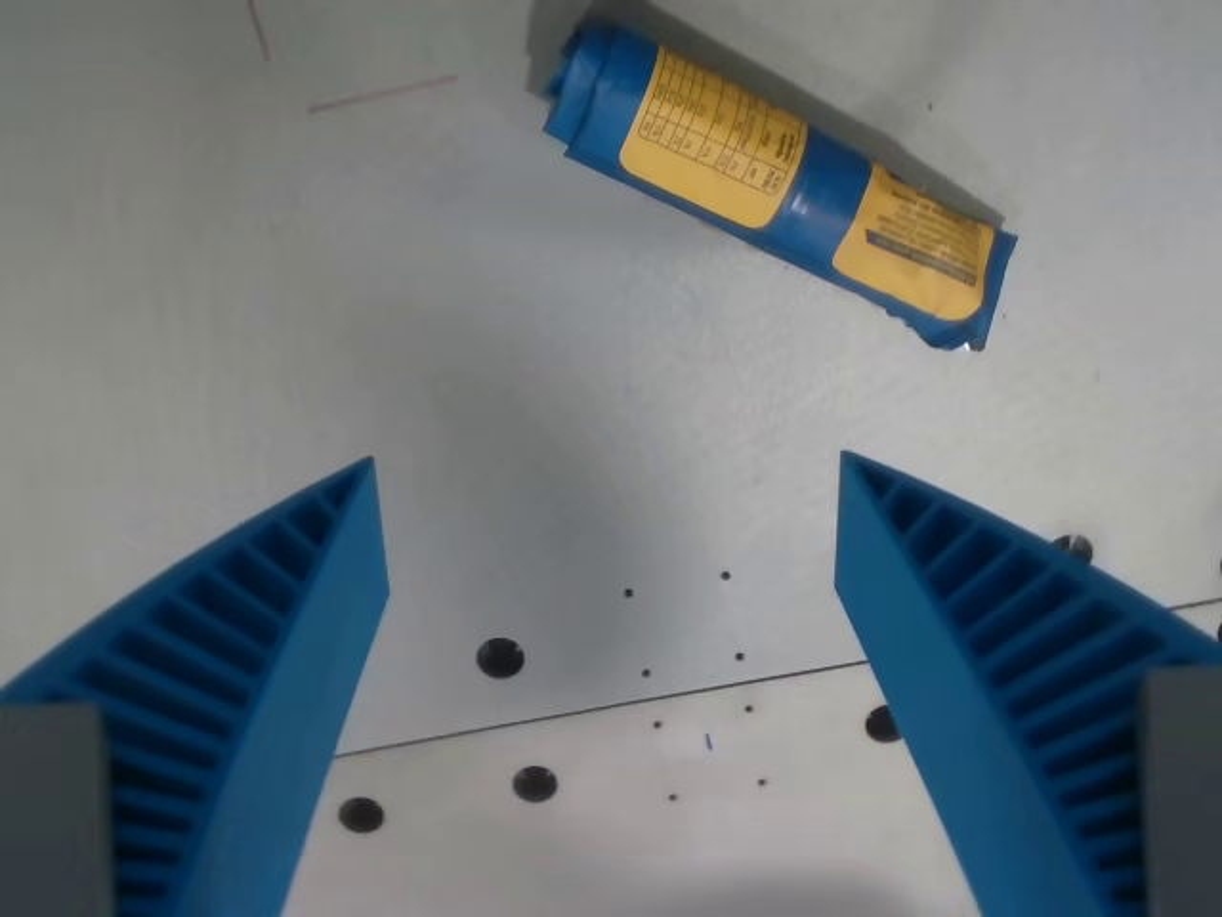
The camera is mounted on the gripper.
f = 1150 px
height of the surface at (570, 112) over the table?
It's 2.1 cm up.
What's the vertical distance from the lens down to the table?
It's 36.2 cm up.
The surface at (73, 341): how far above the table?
It's 0.0 cm up.
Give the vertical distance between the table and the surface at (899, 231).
Its height is 2.6 cm.
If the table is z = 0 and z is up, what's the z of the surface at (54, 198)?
Its height is 0.0 cm.
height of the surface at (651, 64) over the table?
Its height is 2.5 cm.
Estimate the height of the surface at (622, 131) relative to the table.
It's 2.5 cm up.
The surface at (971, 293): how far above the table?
It's 2.7 cm up.
